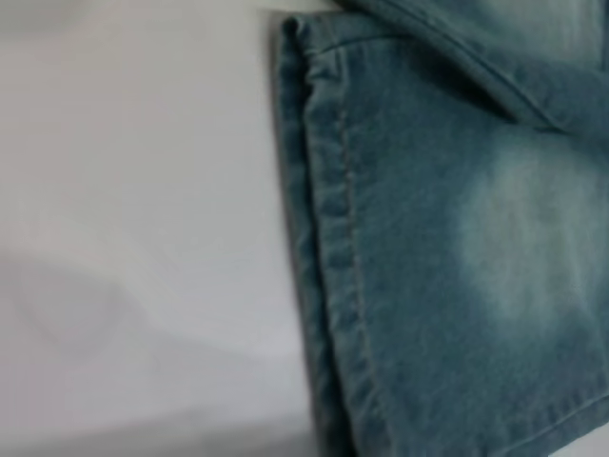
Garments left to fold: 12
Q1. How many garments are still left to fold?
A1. There are 12 garments left to fold.

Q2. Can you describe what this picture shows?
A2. A blue denim garment with faded patches lies on a smooth white surface, with its stitched edges in view.

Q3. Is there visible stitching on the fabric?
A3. Yes, a line of stitching runs along the edge of the fabric.

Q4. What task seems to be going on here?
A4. Probably handling or folding clothing

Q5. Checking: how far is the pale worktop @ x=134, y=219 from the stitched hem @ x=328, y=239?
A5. 0.064 m

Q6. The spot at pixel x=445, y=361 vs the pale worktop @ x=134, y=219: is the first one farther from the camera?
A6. yes

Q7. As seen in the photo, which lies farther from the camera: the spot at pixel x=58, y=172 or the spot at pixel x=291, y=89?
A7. the spot at pixel x=291, y=89

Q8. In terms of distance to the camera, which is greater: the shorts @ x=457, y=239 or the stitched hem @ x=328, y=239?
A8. the shorts

